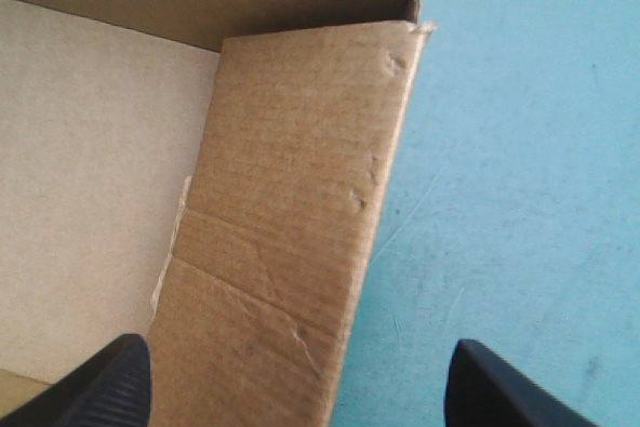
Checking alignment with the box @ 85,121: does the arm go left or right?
Left.
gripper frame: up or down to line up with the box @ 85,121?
Up.
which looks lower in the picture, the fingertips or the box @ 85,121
The fingertips.
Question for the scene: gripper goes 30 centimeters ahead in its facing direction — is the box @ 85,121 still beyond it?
No.
